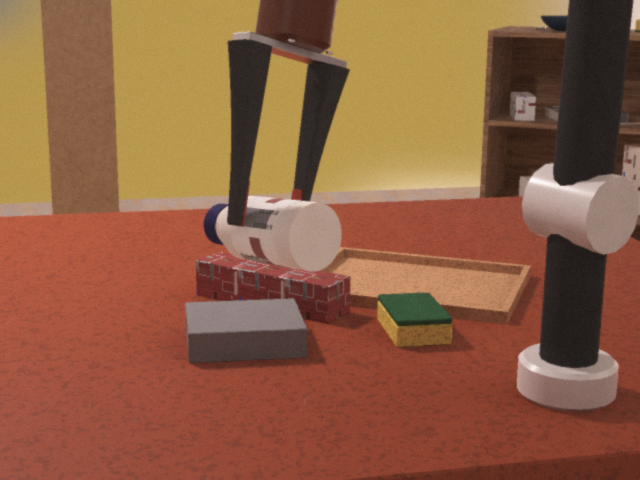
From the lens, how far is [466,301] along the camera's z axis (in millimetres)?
1187

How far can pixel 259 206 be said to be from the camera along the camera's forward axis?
69.0cm

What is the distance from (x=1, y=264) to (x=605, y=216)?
80.2 cm

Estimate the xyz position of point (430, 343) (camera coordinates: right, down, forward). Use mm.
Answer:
(113, 106, 1049)

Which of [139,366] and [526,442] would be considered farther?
[139,366]

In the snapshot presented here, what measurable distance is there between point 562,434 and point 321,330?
1.050 feet

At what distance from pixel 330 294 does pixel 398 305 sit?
7.6 cm

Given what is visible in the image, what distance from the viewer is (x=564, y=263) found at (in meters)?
0.884

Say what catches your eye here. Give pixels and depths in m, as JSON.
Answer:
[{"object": "box", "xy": [274, 283], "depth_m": 1.141}, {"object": "bottle", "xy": [279, 232], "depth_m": 0.663}]

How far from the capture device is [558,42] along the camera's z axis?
3247mm

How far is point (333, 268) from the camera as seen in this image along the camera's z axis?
1313 millimetres

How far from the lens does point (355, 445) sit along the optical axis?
2.719 feet

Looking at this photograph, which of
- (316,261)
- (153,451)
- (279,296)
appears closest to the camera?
(316,261)

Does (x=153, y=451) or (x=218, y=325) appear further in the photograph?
(x=218, y=325)

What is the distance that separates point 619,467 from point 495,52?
93.41 inches

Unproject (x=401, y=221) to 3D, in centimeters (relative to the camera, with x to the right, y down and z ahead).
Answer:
(12.5, -2.8, 158.0)

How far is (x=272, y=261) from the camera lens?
0.684 meters

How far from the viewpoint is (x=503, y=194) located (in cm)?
329.5
